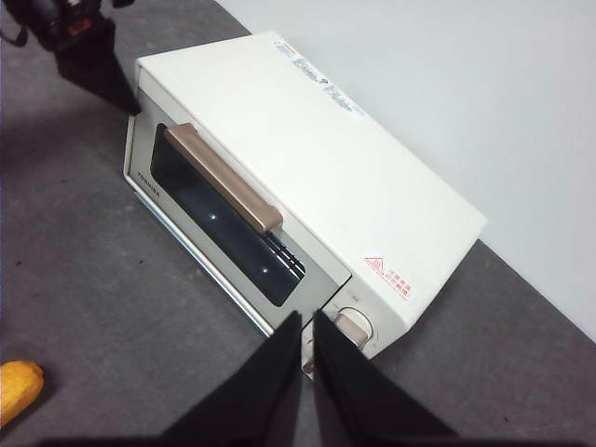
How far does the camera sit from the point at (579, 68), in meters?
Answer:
About 0.580 metres
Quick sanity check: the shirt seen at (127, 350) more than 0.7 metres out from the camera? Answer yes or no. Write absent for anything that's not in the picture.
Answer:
absent
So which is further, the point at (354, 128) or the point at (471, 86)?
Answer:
The point at (471, 86)
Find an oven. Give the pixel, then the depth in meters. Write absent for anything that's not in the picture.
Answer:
(308, 167), 0.415 metres
